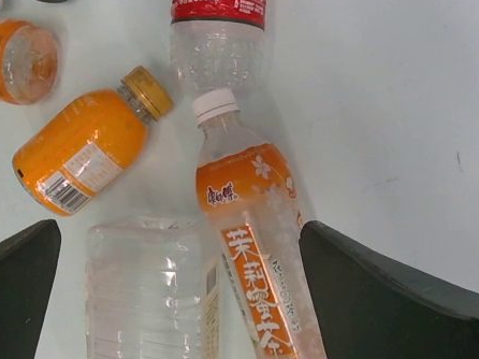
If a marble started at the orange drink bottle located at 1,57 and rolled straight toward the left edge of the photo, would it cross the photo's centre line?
No.
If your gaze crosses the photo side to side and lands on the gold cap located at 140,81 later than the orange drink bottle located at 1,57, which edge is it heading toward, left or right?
Right.
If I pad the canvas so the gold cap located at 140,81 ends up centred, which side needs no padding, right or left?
Right.
